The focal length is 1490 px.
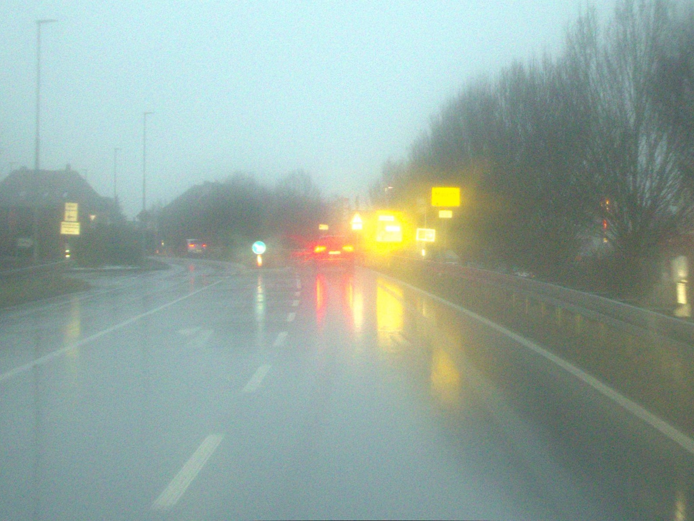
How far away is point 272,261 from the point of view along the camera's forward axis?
69649 millimetres

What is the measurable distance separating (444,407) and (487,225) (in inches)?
238

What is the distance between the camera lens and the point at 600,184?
32.2m

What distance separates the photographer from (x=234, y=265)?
69576mm

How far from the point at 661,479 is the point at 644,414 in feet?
3.00

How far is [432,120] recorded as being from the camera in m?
48.2

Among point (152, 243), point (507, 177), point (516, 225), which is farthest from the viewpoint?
point (152, 243)

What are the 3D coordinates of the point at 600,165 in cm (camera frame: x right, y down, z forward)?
(562, -210, 3286)

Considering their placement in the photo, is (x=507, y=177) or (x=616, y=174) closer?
(x=616, y=174)

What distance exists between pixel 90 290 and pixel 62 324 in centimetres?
210

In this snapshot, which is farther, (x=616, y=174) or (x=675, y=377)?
(x=616, y=174)

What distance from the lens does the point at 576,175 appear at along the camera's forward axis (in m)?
32.3

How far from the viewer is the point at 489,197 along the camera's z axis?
48278 mm

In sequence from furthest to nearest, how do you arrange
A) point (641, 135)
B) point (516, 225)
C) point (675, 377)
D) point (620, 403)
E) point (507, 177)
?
point (516, 225) → point (507, 177) → point (641, 135) → point (675, 377) → point (620, 403)

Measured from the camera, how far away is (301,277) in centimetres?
6971

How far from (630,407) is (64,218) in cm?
6035

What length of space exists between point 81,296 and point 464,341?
28.8 m

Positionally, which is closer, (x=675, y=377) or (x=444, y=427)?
(x=675, y=377)

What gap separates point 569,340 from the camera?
20696 millimetres

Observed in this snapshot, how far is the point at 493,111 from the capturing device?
145ft

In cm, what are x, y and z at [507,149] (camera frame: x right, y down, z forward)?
(519, -357, 4809)

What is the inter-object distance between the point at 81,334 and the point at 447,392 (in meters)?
28.2

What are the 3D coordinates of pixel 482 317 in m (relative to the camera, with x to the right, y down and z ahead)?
(4.43, 1.84, 48.48)
